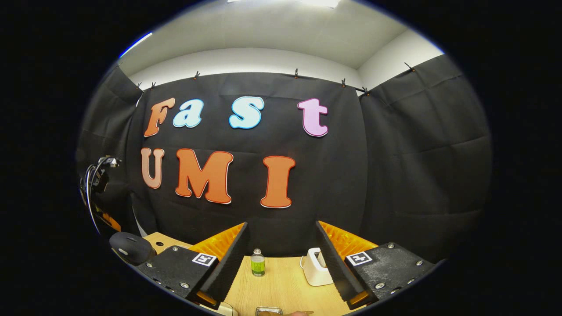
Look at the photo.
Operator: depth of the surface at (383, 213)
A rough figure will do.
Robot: Approximately 0.59 meters.
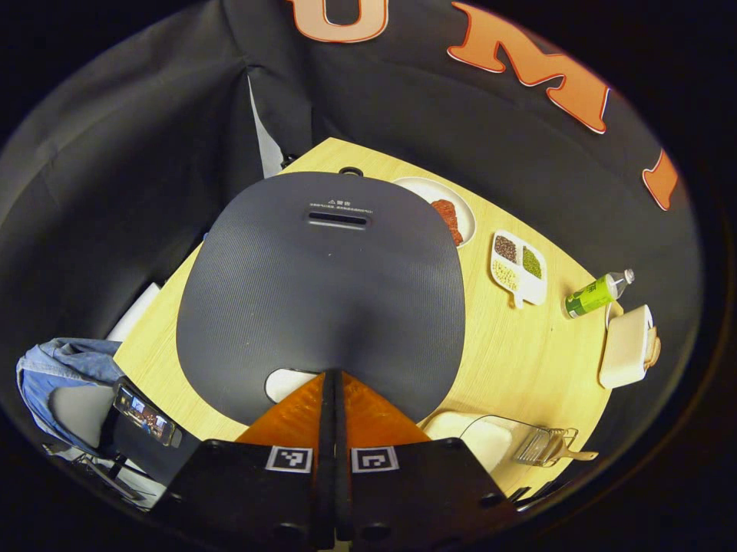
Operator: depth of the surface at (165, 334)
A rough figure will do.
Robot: Approximately 0.27 meters.
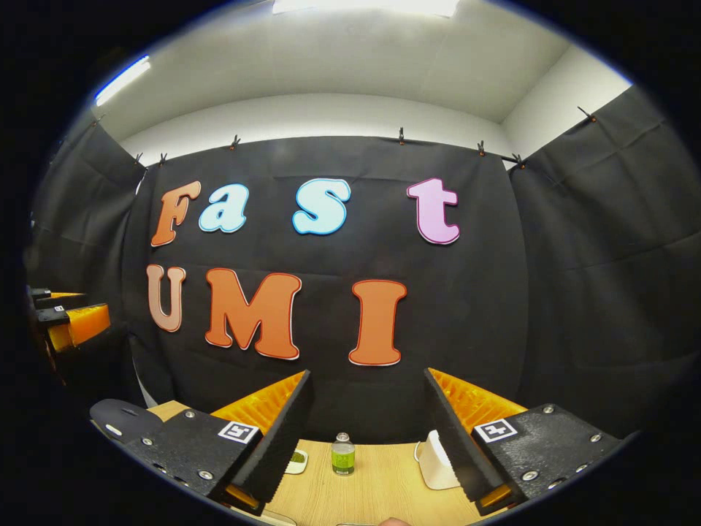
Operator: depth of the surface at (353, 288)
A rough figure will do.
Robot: Approximately 0.70 meters.
